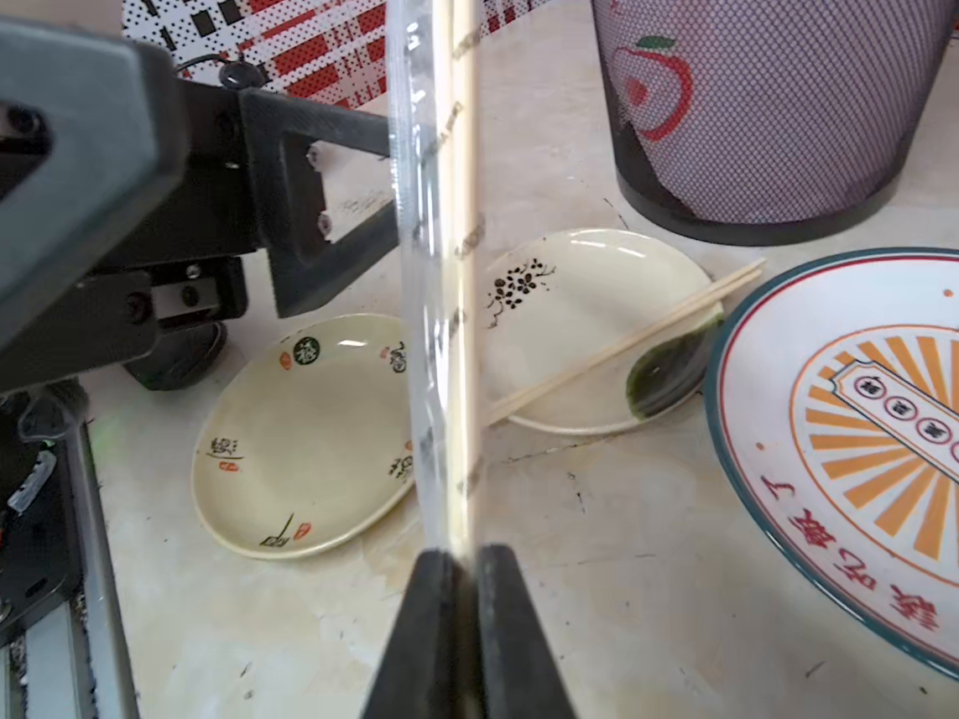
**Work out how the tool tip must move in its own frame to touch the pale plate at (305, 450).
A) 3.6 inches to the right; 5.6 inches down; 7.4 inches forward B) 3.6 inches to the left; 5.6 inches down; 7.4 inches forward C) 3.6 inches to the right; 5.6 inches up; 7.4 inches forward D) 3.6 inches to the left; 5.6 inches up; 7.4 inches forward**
B

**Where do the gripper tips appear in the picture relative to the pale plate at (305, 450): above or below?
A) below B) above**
A

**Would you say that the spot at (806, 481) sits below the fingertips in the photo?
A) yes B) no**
B

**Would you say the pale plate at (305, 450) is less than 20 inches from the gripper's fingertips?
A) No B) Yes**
B

